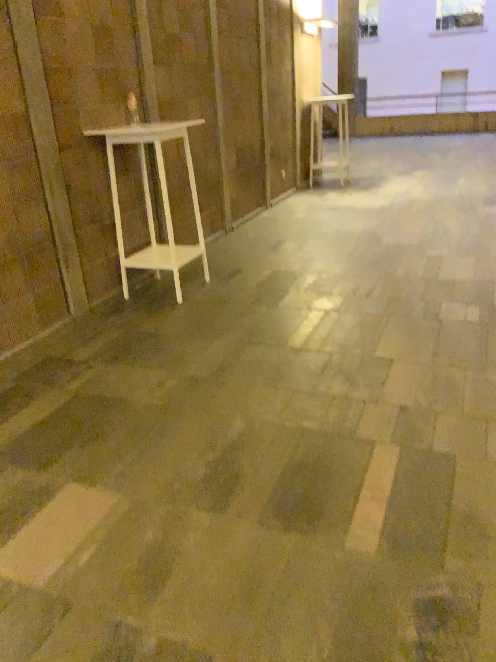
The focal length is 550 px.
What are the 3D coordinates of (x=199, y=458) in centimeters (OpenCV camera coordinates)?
(-19, 54, 222)

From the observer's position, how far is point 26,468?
7.42 ft

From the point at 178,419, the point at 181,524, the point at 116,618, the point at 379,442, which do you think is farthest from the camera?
the point at 178,419

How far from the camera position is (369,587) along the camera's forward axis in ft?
5.26

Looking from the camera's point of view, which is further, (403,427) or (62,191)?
(62,191)

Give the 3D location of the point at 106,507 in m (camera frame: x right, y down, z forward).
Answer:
(-0.51, 0.67, 2.01)

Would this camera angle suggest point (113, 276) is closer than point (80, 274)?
No

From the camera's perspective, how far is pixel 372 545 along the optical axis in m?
1.76

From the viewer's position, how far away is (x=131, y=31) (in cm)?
402

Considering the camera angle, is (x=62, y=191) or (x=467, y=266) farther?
(x=467, y=266)

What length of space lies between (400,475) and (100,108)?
3093 millimetres

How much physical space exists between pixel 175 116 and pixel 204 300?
179cm

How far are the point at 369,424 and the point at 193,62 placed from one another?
3891 millimetres

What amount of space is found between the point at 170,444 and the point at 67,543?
0.59 meters

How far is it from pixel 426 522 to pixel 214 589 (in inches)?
29.3

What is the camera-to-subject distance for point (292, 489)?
6.68ft

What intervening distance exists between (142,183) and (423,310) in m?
2.30

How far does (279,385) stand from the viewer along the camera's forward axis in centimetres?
277

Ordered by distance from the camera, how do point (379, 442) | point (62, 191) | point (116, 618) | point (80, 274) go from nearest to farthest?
point (116, 618)
point (379, 442)
point (62, 191)
point (80, 274)

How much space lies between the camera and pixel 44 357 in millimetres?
3211

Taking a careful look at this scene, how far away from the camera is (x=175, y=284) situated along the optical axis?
12.8ft

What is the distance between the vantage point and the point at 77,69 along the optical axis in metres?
3.52

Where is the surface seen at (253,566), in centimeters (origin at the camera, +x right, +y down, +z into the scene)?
(2, 75, 171)
